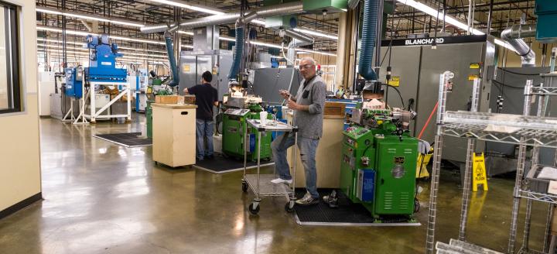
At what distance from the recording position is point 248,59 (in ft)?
29.9

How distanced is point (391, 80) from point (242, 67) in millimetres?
3659

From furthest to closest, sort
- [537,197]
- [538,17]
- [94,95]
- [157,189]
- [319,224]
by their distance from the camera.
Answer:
[94,95] → [157,189] → [319,224] → [538,17] → [537,197]

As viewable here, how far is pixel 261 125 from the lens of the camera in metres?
3.56

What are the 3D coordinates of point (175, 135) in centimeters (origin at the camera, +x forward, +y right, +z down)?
(522, -146, 12)

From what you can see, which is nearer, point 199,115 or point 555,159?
point 555,159

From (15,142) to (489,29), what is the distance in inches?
297

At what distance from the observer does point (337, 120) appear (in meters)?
4.24

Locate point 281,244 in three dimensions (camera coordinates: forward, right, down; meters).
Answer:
(3.00, 0.02, 0.96)

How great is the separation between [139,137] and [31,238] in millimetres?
5398

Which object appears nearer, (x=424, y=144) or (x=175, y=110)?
(x=424, y=144)

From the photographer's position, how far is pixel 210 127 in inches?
238

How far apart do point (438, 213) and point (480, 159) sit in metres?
1.70

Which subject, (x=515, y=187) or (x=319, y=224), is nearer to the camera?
(x=515, y=187)

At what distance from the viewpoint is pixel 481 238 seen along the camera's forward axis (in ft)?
10.9

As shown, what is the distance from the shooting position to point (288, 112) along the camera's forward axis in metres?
4.89

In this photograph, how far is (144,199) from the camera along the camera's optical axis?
157 inches

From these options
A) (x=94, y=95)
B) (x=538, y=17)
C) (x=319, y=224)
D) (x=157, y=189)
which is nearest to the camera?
(x=538, y=17)

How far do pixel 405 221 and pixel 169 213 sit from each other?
2318 millimetres

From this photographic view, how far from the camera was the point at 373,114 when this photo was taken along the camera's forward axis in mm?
3613

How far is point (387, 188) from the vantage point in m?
3.44

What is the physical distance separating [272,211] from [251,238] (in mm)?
706

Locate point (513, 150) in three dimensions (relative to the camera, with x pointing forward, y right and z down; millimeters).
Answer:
(5859, 3759, 378)
